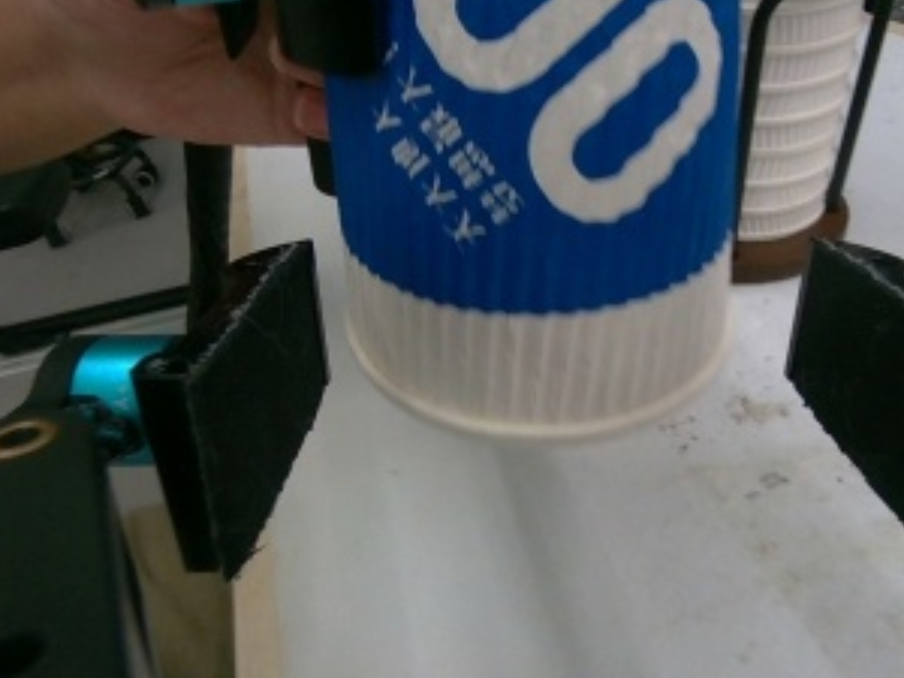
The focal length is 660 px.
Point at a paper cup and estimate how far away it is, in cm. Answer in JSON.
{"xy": [534, 137], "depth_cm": 7.7}
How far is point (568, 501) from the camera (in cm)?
21.9
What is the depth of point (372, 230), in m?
0.092
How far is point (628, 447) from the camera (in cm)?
23.4
